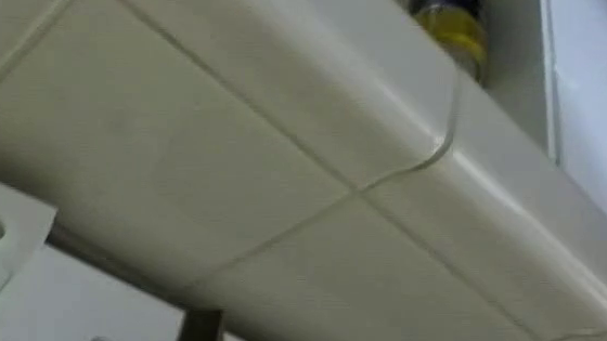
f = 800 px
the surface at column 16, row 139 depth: 38.8 cm.
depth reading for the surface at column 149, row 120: 36.5 cm.
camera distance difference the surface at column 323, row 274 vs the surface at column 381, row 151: 7.3 cm.
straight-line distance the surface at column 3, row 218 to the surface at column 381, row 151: 18.2 cm.
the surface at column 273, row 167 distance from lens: 37.2 cm.
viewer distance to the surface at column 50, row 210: 39.5 cm.
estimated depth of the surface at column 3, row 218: 37.8 cm.
